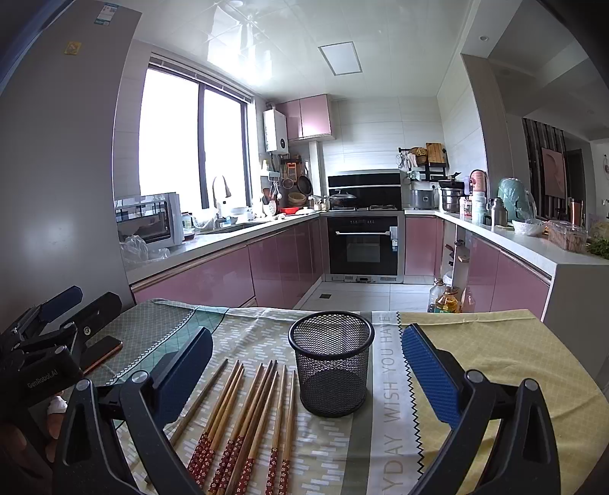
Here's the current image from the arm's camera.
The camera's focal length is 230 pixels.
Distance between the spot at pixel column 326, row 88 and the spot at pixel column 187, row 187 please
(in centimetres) approx. 193.8 cm
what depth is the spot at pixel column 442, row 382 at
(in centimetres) approx. 6.8 cm
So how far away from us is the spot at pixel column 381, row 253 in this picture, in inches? approx. 94.3 in
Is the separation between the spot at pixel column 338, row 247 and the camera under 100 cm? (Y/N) N
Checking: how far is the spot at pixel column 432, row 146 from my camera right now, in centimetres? approx. 227.9 cm
